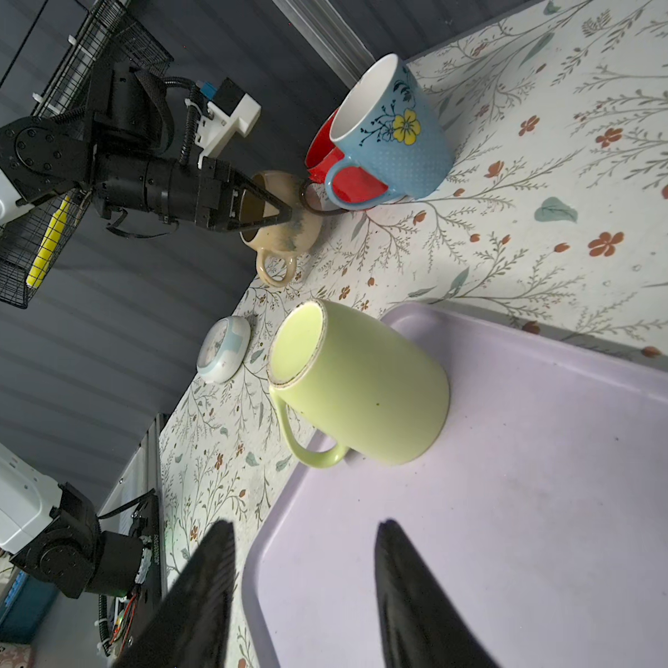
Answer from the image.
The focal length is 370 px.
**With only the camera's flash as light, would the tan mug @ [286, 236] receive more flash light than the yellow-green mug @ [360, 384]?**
no

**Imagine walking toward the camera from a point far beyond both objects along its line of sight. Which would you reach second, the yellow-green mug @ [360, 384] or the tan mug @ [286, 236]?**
the yellow-green mug

